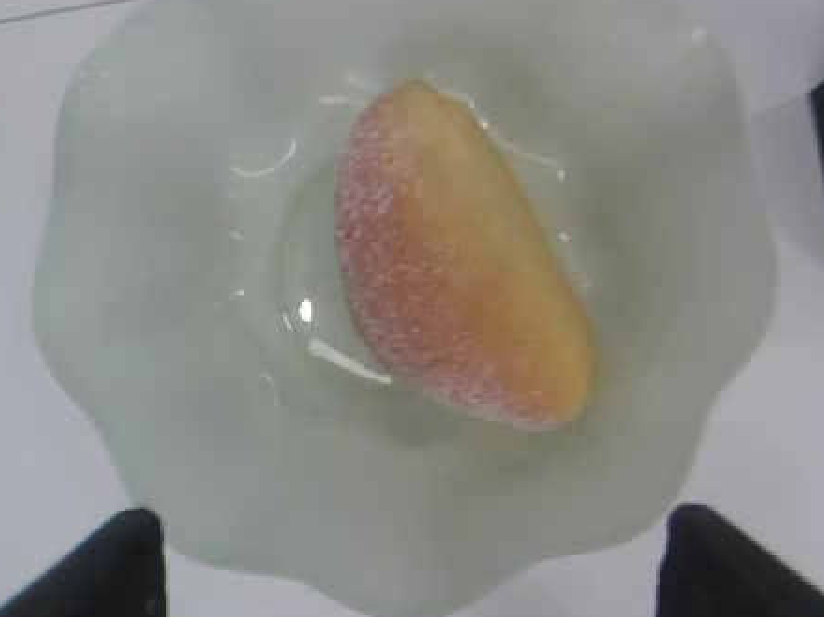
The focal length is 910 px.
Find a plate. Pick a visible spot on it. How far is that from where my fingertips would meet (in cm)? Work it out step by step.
Where the fingertips would meet: at (413, 572), depth ≈ 12.0 cm
Plate: at (170, 437), depth ≈ 29.6 cm
Forward = object depth - fingertip depth = 29.6 - 12.0 = 17.6 cm
Right of the fingertips ≈ -7.5 cm
Down from the fingertips ≈ 0.2 cm
Distance = √(forward² + right² + down²) = √(17.6² + (-7.5)² + 0.2²) = 19.1 cm
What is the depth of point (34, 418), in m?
0.333
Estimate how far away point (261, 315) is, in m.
0.327
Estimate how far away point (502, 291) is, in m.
0.269
